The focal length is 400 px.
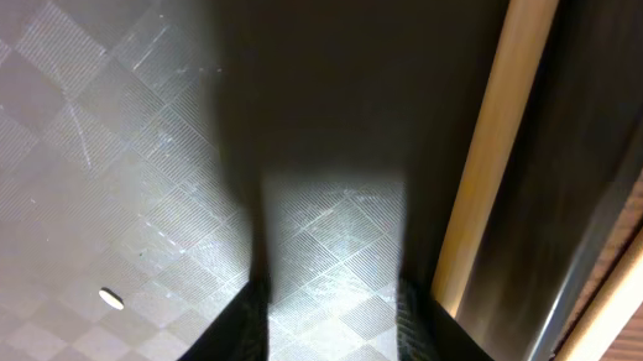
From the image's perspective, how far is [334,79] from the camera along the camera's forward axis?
7.1 centimetres

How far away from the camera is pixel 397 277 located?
9.2cm

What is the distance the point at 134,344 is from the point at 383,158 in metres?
0.083

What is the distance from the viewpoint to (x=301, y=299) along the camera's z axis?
0.097 metres

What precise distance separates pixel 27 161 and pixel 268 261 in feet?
0.174

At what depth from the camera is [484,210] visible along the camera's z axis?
7.8 centimetres

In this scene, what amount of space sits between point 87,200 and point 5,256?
0.028 meters

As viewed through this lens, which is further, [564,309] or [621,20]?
[564,309]

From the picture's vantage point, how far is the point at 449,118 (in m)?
0.072

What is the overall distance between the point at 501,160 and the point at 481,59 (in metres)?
0.019

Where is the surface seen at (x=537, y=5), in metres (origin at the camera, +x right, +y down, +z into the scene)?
(0.034, -0.027, 0.060)

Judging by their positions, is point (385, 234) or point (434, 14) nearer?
point (434, 14)

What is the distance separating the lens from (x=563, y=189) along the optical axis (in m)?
0.076

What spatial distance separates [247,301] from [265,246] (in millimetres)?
13

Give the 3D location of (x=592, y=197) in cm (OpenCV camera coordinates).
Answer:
(5.1, 0.3, 7.3)

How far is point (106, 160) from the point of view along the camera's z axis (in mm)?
81

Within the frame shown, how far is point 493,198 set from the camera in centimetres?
7.9

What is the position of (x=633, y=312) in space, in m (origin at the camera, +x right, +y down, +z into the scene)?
(0.077, 0.032, 0.096)

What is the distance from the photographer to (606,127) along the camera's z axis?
6.8 cm

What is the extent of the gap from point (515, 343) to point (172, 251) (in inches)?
3.19

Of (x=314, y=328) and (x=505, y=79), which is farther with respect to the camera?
(x=314, y=328)
